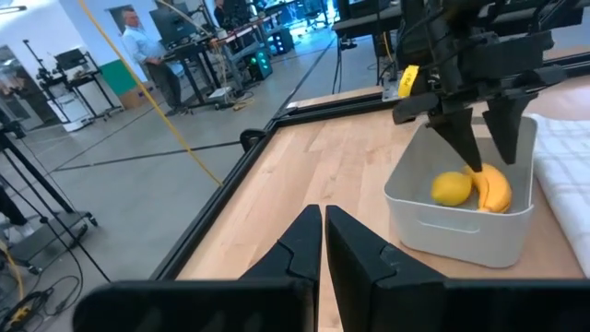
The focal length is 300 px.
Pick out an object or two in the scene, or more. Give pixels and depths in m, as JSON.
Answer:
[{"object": "yellow banana", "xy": [495, 188], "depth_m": 0.343}, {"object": "yellow lemon", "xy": [450, 188], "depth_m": 0.367}]

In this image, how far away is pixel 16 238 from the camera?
2.384 meters

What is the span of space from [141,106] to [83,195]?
10.010ft

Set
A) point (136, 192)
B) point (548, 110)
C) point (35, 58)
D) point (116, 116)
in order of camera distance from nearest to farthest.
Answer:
point (548, 110) → point (136, 192) → point (35, 58) → point (116, 116)

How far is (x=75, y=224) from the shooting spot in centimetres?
233.6

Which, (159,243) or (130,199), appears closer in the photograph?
(159,243)

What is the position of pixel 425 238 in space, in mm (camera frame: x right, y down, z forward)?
(140, 76, 325)

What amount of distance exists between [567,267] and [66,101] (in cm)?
635.4

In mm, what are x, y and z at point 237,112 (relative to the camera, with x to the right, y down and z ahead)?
(-773, -721, 3836)

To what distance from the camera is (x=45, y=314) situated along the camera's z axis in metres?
1.699

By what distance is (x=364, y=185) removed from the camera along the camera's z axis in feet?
1.586

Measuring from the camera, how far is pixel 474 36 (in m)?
0.305

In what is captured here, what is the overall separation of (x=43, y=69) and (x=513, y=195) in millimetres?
6277

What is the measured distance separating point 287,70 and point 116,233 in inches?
144.30

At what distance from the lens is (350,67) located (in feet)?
12.011

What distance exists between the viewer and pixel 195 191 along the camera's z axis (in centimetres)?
239.2

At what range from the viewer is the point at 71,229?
2.325 metres

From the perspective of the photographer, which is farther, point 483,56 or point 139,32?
point 139,32
